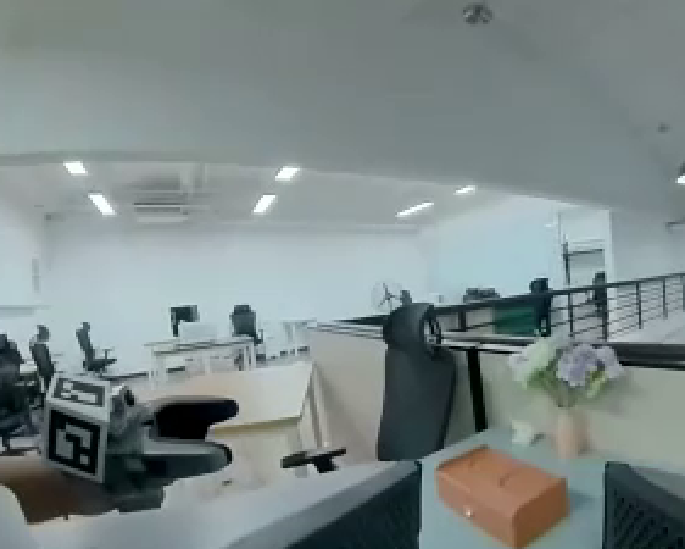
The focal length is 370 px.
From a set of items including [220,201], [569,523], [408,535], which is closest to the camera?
[408,535]

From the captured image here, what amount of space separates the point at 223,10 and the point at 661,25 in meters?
3.55

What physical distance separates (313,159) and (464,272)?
3837mm

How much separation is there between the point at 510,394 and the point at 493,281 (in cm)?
502.7

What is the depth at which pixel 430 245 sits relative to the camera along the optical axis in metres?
6.46

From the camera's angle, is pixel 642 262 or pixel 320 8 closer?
pixel 320 8

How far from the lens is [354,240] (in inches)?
263.36

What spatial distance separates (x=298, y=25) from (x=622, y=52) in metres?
2.91

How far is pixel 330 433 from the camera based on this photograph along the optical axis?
2532 millimetres

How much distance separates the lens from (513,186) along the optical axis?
347.7 centimetres

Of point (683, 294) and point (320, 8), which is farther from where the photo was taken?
point (683, 294)

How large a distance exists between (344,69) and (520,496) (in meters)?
3.05

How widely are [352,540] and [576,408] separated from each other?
899mm

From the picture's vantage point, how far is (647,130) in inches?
136.44

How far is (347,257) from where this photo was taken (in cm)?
664.4

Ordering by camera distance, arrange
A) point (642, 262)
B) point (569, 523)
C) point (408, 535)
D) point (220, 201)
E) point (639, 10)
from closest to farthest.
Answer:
point (408, 535) → point (569, 523) → point (639, 10) → point (642, 262) → point (220, 201)

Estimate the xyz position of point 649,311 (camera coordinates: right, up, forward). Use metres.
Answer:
(4.784, -0.585, 4.400)

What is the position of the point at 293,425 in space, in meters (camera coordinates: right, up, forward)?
(-0.226, -0.606, 1.533)

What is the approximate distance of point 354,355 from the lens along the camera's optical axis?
2037mm

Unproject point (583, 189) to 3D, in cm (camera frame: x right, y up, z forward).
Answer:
(282.3, 111.8, 373.0)

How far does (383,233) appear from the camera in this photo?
6671 mm

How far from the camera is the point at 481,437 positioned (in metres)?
0.97

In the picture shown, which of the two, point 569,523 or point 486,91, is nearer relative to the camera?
point 569,523
